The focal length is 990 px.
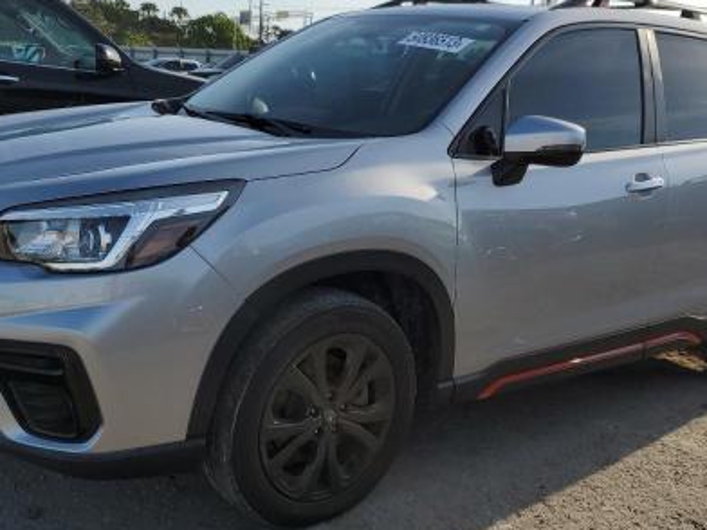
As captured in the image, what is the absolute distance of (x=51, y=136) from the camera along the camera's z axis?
135 inches

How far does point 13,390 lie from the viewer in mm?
2730

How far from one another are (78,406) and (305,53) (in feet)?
6.92

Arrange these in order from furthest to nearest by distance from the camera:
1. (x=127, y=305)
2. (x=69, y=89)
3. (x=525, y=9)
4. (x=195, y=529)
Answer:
(x=69, y=89) > (x=525, y=9) > (x=195, y=529) > (x=127, y=305)

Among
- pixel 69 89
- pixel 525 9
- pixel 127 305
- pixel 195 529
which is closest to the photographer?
pixel 127 305

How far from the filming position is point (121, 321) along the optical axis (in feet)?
8.67

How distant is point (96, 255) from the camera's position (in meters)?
2.69

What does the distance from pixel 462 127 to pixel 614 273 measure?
3.15 feet

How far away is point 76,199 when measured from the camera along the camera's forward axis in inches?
108

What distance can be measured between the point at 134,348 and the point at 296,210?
63 cm

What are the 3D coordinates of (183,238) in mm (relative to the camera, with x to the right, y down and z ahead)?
(-475, -73, 2753)

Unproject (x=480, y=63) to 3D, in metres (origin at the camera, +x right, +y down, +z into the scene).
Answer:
(0.46, -0.74, 3.60)

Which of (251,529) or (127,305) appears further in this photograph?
(251,529)

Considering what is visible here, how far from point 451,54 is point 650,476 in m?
1.79

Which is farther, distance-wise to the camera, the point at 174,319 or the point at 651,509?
the point at 651,509

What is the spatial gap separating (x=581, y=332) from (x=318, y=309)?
1.35m

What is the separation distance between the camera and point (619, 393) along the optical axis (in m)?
4.75

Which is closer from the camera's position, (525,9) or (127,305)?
(127,305)

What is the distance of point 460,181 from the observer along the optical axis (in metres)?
3.36

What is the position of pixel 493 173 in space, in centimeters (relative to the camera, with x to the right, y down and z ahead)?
(49, -32, 344)

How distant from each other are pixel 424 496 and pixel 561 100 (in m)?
1.59

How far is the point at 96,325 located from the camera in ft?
8.62

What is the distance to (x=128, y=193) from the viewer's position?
9.02 ft
